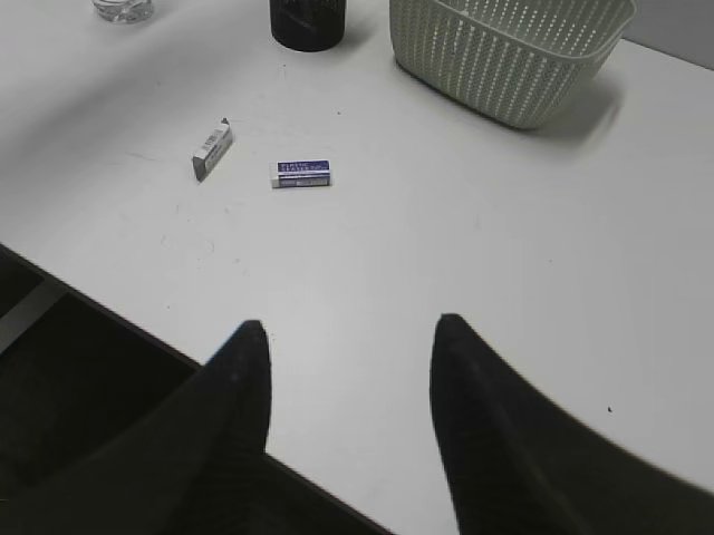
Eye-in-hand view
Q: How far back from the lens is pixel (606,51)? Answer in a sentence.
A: It's about 45.5 cm away.
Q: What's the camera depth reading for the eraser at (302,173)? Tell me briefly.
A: Close to 43.9 cm.
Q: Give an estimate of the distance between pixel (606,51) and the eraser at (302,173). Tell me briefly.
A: 26.9 cm
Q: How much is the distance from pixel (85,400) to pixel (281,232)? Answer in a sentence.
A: My estimate is 84.4 cm.
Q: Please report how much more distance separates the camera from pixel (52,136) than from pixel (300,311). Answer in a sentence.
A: My estimate is 8.3 cm.
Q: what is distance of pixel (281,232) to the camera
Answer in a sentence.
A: That's 41.4 cm.
